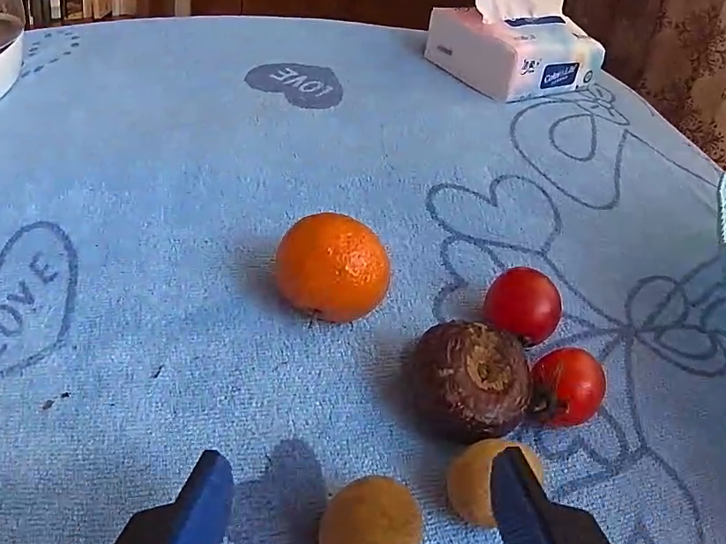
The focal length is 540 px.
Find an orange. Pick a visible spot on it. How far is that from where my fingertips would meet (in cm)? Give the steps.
Where the fingertips would meet: pixel (360, 461), depth ≈ 13.1 cm
Orange: pixel (333, 265), depth ≈ 17.4 cm
Ahead = object depth − fingertip depth = 17.4 − 13.1 = 4.3 cm
Right of the fingertips ≈ -0.9 cm
Down from the fingertips ≈ -5.2 cm
Total distance = √(ahead² + right² + down²) = √(4.3² + (-0.9)² + (-5.2)²) = 6.8 cm
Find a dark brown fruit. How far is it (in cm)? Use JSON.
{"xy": [472, 378], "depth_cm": 16.1}
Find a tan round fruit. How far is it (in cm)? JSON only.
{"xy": [369, 528], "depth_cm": 12.5}
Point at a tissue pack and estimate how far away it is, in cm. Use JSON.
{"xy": [512, 46], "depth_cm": 33.5}
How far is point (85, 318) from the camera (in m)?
0.177
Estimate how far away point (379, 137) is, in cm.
29.1
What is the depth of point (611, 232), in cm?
26.5
